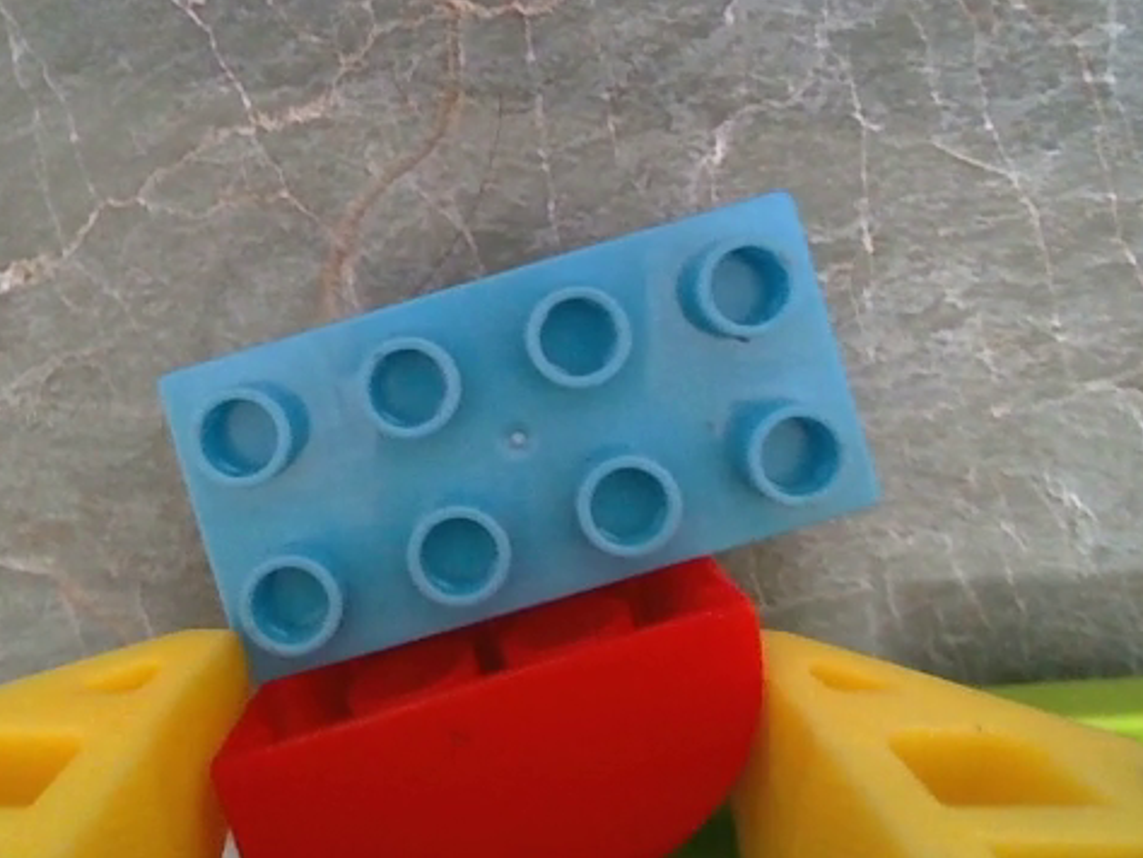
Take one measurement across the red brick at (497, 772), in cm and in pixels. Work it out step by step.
True size ≈ 4.5 cm
Edges: (240, 846), (760, 697)
Size in the image = √((760 - 240)² + (846 - 697)²) = 541 px
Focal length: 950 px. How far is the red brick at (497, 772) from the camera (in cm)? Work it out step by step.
Distance = focal length · true size / size in the image = 950 · 4.5 / 541 = 7.9 cm
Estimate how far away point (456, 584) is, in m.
0.09
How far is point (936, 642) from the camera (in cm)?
10.9
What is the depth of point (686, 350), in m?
0.09
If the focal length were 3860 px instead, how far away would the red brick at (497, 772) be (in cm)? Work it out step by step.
Distance = focal length · true size / size in the image = 3860 · 4.5 / 541 = 32.1 cm
